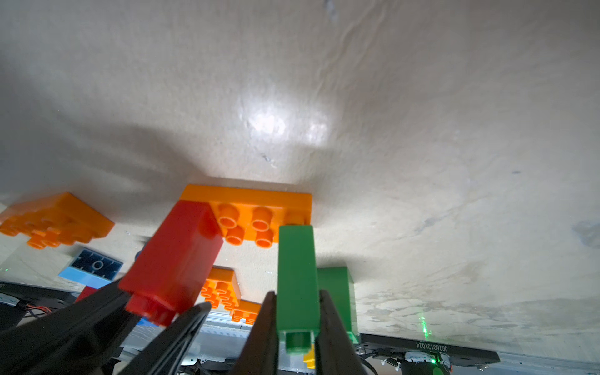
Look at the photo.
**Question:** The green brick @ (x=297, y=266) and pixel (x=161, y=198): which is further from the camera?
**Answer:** pixel (x=161, y=198)

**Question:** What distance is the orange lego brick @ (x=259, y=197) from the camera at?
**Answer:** 10 cm

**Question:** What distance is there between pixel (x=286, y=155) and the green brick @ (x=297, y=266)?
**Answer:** 4 cm

